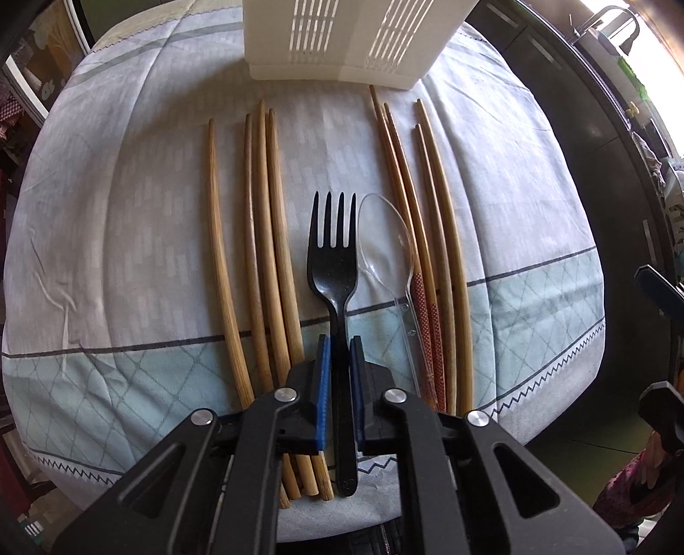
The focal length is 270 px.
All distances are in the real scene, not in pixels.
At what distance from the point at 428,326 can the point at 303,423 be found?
0.09 metres

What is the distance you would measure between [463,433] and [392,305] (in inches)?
3.32

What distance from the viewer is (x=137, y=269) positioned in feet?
0.37

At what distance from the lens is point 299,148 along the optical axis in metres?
0.14

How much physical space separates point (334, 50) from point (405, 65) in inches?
2.11

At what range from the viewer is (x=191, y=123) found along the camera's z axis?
132 millimetres

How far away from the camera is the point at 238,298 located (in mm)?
124

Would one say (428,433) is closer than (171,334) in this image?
Yes

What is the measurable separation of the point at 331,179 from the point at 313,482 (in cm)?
16.9

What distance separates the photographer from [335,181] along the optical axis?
14.5 cm

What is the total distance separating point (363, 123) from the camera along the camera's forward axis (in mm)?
157

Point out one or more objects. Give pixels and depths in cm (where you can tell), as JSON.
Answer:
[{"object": "black plastic fork", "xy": [333, 260], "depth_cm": 13.2}, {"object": "white slotted utensil holder", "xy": [341, 39]}, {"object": "clear plastic spoon", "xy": [384, 247]}]

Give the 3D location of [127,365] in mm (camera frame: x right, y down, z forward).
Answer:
(-115, 47, 103)

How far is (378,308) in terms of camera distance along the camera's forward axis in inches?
5.46

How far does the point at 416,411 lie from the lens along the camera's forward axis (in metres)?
0.07

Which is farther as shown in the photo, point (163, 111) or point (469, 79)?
point (469, 79)

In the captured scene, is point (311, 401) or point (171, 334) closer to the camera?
point (311, 401)

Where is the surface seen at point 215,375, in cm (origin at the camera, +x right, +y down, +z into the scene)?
(-6.3, 4.9, 11.5)
